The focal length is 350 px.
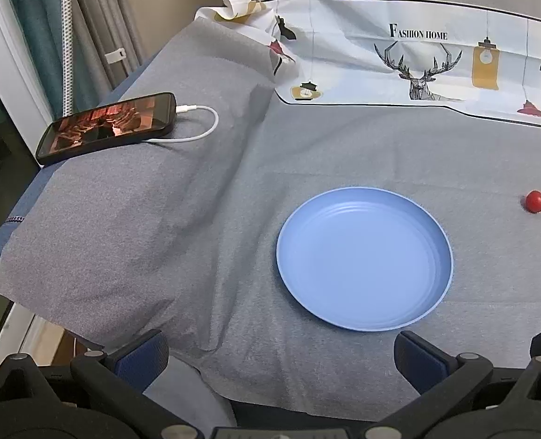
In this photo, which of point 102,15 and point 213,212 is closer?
point 213,212

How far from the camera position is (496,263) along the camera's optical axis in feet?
1.178

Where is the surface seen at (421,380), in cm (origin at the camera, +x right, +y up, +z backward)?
(5.3, -5.6, -10.5)

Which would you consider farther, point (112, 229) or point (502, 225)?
point (502, 225)

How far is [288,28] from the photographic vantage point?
0.629 m

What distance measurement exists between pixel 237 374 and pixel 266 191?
0.255 m

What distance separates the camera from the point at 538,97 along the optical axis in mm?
562

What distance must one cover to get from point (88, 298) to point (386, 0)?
70.0 cm

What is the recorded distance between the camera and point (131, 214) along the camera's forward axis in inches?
11.45

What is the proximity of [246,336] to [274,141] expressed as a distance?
1.082ft

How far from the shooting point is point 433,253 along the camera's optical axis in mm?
366

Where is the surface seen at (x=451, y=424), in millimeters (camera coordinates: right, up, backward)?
(37, -41, -55)

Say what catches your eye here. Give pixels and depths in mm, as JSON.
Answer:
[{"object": "phone", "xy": [107, 127], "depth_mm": 335}]

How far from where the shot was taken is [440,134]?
53.2cm

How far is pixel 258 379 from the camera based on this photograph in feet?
1.030

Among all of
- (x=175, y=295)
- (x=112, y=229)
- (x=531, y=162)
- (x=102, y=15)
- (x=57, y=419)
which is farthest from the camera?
(x=102, y=15)

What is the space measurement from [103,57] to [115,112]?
1.941ft

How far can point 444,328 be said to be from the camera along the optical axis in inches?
12.55
